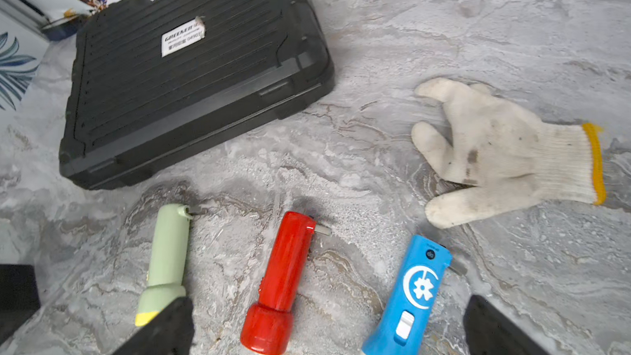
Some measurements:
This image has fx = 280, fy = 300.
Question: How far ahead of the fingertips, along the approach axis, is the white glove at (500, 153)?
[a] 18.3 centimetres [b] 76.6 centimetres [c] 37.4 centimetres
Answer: a

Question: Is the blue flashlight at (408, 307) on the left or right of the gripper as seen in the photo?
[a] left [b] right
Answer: b

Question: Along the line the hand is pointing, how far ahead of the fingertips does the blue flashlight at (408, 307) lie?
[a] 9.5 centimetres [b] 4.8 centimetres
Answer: a

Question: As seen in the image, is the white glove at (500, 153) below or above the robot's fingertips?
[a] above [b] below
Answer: a

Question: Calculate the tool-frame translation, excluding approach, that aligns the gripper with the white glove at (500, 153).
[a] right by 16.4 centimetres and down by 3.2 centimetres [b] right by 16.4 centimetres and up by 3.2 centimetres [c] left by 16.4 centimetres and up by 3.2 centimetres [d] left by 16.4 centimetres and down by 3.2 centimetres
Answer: a

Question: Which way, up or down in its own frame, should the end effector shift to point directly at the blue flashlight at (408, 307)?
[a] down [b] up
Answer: a

